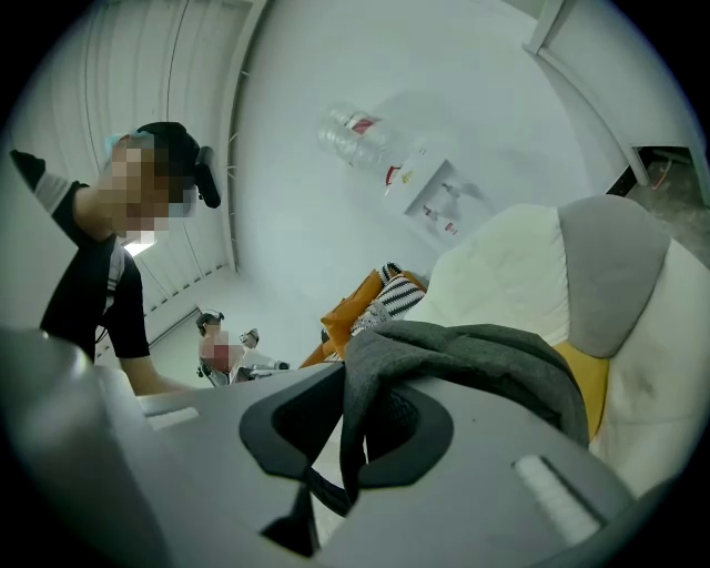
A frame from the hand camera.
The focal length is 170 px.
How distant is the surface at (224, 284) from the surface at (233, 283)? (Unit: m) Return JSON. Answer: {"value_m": 0.17}
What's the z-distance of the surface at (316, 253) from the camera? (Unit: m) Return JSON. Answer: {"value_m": 1.46}
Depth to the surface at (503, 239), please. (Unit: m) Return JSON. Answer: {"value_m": 0.34}
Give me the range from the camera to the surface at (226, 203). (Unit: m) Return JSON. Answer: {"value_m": 1.75}
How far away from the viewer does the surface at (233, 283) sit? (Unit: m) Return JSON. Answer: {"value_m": 2.74}
